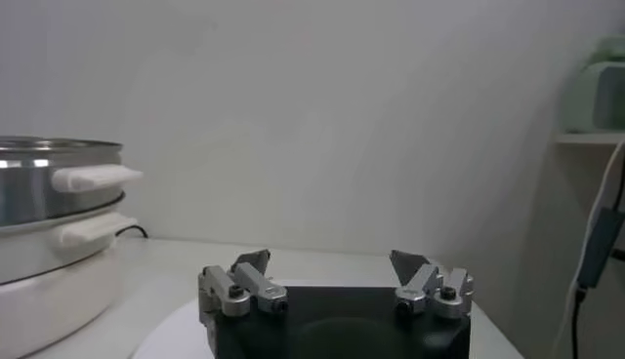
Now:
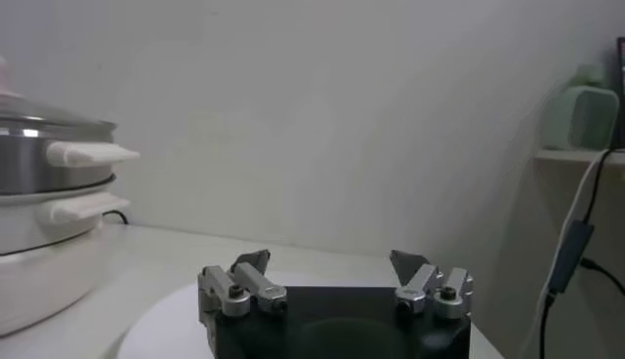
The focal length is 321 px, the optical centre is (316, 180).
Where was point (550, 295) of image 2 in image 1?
[580, 290]
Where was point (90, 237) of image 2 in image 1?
[104, 256]
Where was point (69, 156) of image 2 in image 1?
[73, 182]
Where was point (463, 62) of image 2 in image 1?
[470, 50]
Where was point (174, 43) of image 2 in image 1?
[177, 58]
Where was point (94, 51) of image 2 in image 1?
[104, 73]
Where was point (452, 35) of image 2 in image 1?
[457, 23]
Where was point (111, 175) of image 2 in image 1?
[121, 193]
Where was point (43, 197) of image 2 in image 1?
[53, 223]
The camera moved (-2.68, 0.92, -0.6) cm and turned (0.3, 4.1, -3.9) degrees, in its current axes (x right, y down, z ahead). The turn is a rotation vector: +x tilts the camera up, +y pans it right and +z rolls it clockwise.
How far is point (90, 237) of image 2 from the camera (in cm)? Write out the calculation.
Match in image 1: (104, 256)
Lens distortion: small
Without the rotation = (104, 256) rotated by (-0.3, -4.1, 3.9) degrees = (64, 246)
Disparity in x = 64 - 90 = -26 px
Pixels from centre = 64 - 316 = -252 px
Depth = (focal length * move right - pixels from centre * move ahead) / disparity = (321 * (-2.68) - (-252) * (-0.6)) / (-26) = (-860.28 - 151.2) / (-26) = -1011.48 / (-26) = 38.9 cm
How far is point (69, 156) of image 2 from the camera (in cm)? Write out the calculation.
Match in image 1: (73, 182)
Lens distortion: small
Without the rotation = (73, 182) rotated by (-0.3, -4.1, 3.9) degrees = (35, 166)
Disparity in x = 35 - 69 = -34 px
Pixels from centre = 35 - 316 = -281 px
Depth = (focal length * move right - pixels from centre * move ahead) / disparity = (321 * (-2.68) - (-281) * (-0.6)) / (-34) = (-860.28 - 168.6) / (-34) = -1028.88 / (-34) = 30.3 cm
